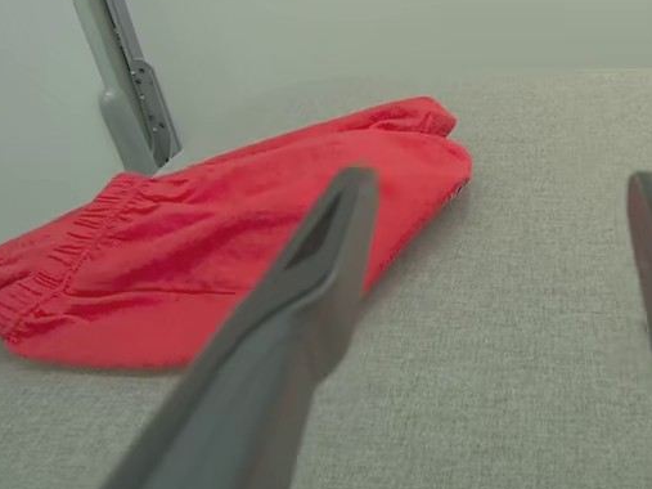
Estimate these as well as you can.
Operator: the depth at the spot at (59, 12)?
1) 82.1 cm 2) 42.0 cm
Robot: 1
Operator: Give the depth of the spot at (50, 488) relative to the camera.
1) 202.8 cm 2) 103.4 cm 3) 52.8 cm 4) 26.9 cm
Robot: 4
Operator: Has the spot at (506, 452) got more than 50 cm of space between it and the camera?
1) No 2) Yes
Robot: 1
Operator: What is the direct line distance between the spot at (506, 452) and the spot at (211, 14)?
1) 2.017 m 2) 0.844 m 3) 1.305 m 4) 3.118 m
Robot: 2
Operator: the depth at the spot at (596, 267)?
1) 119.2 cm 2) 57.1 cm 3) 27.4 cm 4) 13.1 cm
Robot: 3
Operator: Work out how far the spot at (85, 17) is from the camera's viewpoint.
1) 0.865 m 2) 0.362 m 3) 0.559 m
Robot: 1
